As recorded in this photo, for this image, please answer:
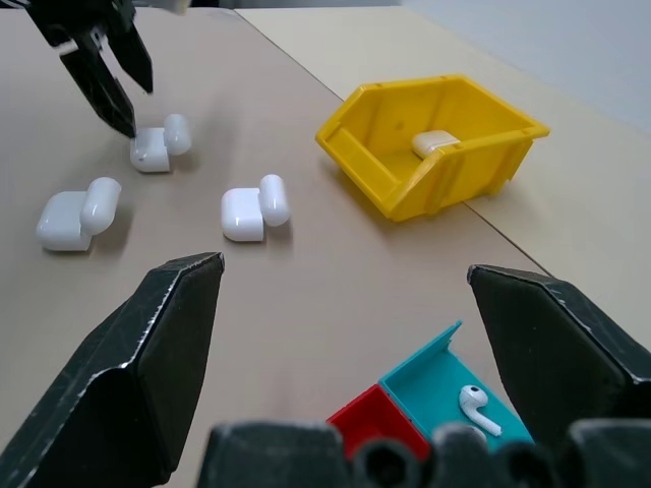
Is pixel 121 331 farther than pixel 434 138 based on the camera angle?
No

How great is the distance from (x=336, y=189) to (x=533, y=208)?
18.9 centimetres

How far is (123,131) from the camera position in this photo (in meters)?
0.319

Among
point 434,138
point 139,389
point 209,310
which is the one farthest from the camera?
point 434,138

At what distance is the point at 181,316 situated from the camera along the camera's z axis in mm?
70

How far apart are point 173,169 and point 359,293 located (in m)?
0.190

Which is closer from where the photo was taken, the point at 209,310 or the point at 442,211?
the point at 209,310

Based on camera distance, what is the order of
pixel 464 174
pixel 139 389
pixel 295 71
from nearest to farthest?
pixel 139 389 < pixel 464 174 < pixel 295 71

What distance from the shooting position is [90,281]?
0.814ft

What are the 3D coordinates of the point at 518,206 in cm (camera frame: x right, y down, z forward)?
(18.5, -3.5, 37.6)

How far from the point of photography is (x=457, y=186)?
33.5cm

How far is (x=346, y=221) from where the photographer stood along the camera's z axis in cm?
32.5

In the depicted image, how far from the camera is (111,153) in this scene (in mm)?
340

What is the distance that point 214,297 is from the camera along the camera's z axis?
0.308 ft

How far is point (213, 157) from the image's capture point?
0.358 m

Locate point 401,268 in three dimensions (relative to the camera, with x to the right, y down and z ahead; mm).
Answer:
(59, 18, 296)

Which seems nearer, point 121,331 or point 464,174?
point 121,331

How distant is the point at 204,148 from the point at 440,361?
0.268m

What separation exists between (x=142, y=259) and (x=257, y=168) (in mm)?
134

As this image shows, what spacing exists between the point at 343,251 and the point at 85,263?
6.84 inches

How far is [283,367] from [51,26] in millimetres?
266

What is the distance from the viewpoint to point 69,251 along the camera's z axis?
0.261 meters

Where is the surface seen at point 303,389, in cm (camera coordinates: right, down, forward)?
(-1.0, 8.0, 21.9)
